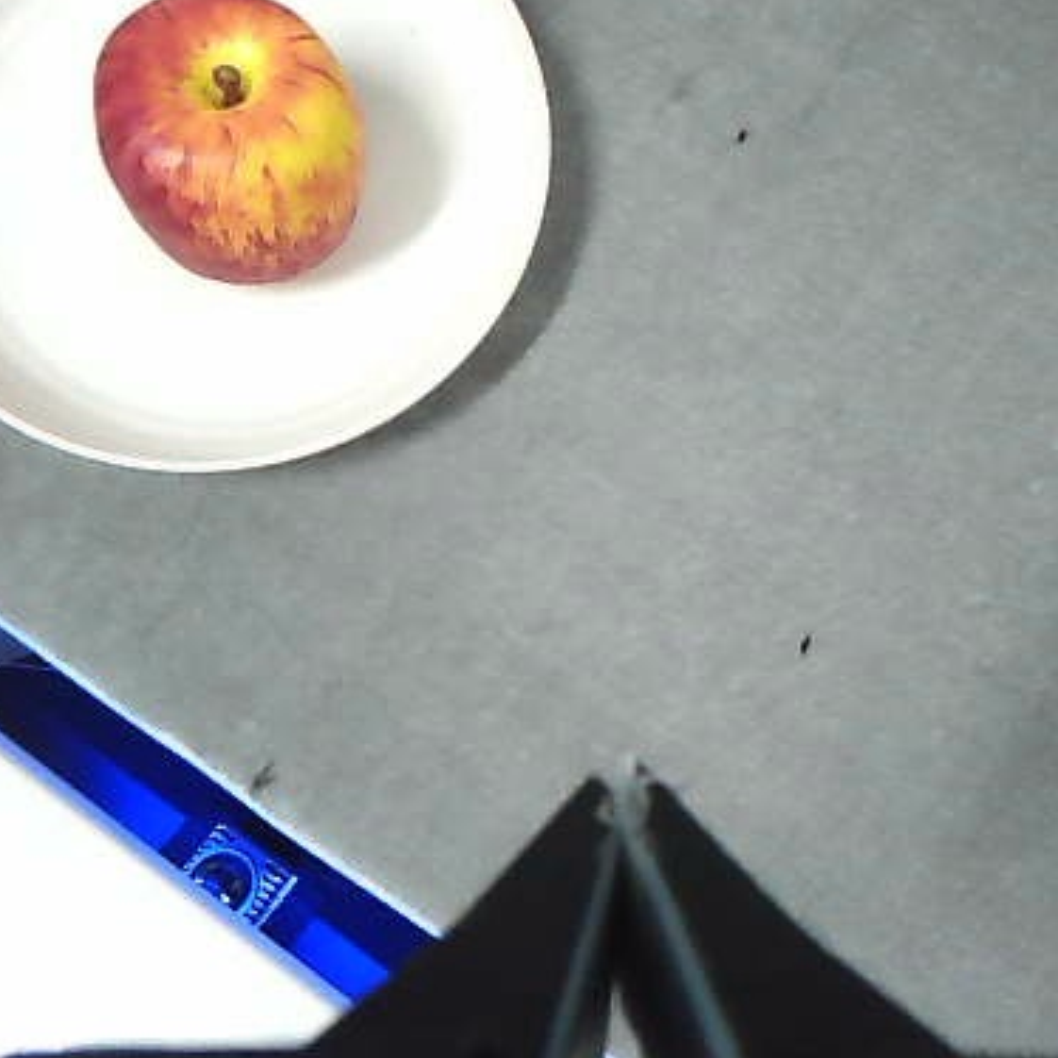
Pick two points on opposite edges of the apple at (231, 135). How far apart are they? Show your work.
True size ≈ 6.7 cm
Endpoints: (100, 135), (363, 135)
Size in pixels = 363 − 100 = 263 px
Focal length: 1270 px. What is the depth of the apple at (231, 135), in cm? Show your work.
Depth = focal length × true size / size in pixels = 1270 × 6.7 / 263 = 32.4 cm
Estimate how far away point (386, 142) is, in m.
0.398
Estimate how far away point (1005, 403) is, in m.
0.396
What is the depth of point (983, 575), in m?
0.386
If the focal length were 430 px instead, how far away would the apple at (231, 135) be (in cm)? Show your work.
Depth = focal length × true size / size in pixels = 430 × 6.7 / 263 = 11.0 cm
